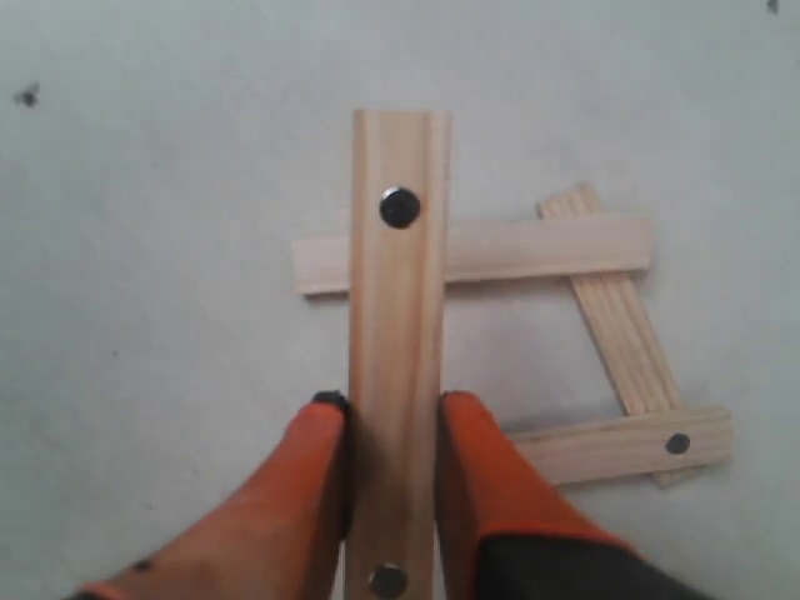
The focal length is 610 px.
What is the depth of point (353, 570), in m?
0.063
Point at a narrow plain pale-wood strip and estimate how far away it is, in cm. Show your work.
Location: (626, 446)
Edges: (619, 419), (626, 476)
Apparent span = √((626 - 619)² + (476 - 419)²) = 57 px
True span ≈ 1.8 cm
Depth = focal length × true span / apparent span = 610 × 1.8 / 57 = 19.3 cm
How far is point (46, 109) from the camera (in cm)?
18.2
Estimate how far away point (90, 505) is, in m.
0.199
